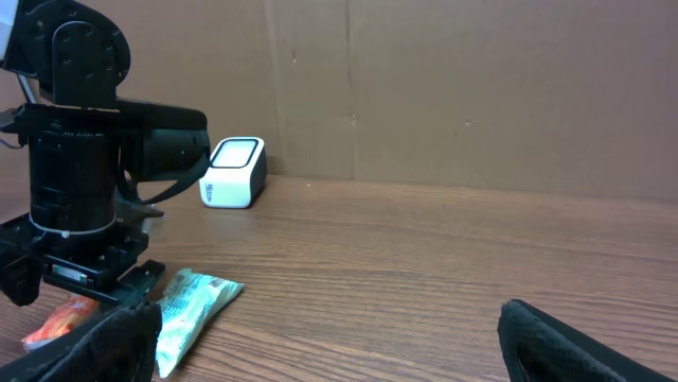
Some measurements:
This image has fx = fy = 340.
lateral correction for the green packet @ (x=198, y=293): left
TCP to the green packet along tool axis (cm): 19.9
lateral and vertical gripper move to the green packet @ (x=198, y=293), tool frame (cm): left: 14.0, down: 16.8
